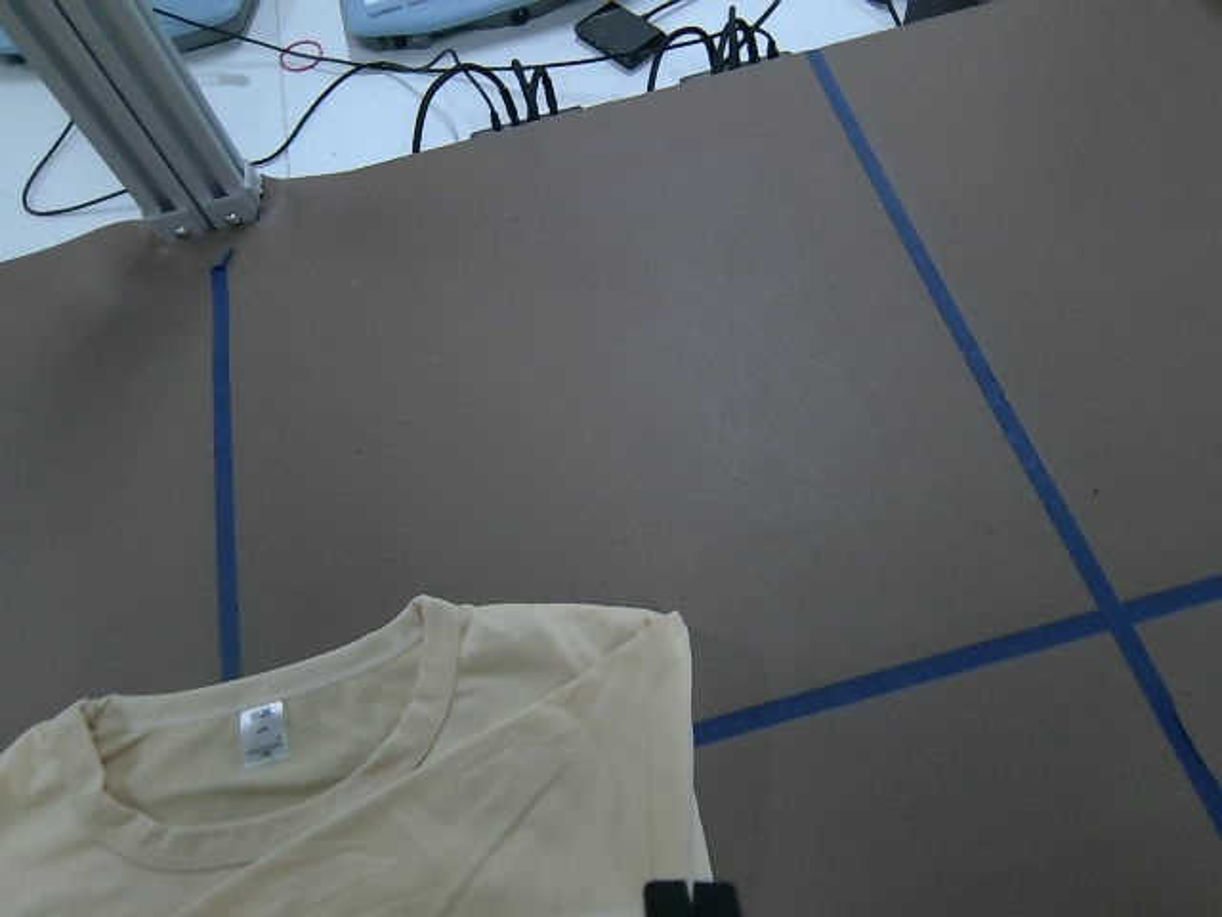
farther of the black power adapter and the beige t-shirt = the black power adapter
